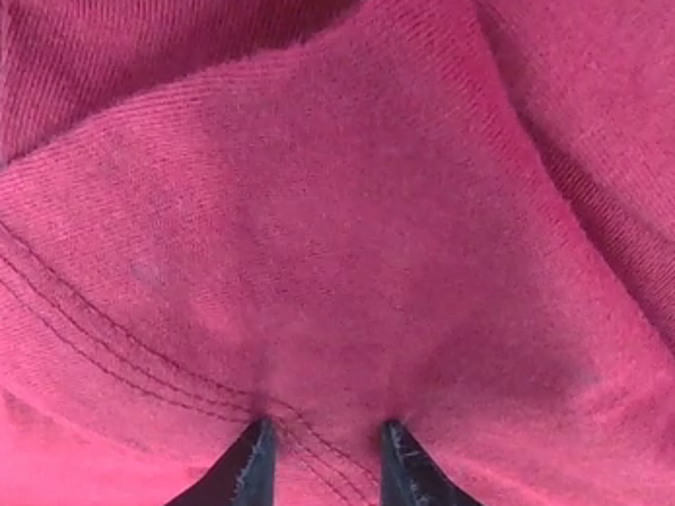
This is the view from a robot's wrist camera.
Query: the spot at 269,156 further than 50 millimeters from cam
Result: yes
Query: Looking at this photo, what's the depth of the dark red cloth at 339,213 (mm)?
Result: approx. 113 millimeters
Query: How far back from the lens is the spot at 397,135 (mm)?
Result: approx. 105 millimeters
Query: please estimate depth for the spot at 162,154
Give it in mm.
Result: approx. 110 millimeters
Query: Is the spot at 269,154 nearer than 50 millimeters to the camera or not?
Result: no
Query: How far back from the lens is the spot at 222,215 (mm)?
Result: approx. 114 millimeters
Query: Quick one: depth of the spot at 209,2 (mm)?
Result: approx. 99 millimeters
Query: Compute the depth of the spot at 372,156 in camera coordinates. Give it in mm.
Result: approx. 107 millimeters
